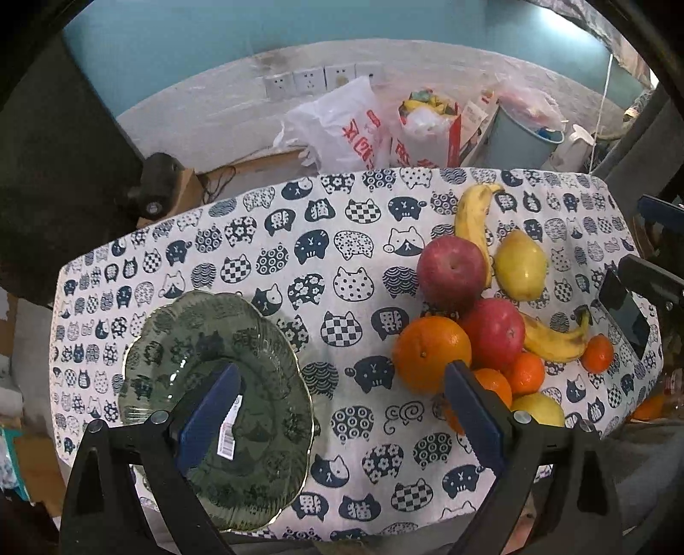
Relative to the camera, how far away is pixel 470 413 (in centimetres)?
8.3

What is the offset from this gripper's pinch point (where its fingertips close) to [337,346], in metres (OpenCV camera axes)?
(-0.003, 0.018, 0.103)

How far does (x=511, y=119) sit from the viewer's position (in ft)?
1.687

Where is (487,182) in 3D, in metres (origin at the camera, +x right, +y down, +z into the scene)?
(0.202, -0.146, 0.299)

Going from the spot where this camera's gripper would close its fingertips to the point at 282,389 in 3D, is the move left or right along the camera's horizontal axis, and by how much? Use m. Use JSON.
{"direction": "left", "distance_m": 0.057}

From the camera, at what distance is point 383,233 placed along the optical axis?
29.0 cm

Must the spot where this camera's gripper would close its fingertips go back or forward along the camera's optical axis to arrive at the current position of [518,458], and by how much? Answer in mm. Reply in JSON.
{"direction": "back", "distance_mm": 82}

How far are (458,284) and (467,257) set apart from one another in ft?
0.089

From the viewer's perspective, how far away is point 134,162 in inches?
23.82

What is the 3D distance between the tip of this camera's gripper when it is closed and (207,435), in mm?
75

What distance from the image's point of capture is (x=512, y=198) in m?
0.298

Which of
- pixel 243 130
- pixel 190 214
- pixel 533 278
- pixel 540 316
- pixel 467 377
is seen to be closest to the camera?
pixel 467 377

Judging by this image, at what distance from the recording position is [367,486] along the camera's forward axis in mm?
186

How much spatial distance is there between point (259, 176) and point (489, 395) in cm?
93.0

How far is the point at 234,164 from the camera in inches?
32.12

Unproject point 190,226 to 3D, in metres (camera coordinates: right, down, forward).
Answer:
(-0.201, -0.082, 0.302)

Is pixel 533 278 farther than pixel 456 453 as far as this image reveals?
Yes

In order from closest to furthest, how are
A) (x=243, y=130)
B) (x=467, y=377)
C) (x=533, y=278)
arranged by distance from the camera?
(x=467, y=377), (x=533, y=278), (x=243, y=130)

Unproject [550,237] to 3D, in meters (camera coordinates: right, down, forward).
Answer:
(0.308, -0.074, 0.288)

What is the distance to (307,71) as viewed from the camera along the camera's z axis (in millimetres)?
536

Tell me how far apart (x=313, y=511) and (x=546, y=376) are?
29.6 centimetres

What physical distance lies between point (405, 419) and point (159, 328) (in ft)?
1.029

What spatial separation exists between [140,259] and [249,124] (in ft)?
1.961

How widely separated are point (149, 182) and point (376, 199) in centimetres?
73.9

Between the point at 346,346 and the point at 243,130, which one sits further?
the point at 243,130

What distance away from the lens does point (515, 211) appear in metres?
0.295
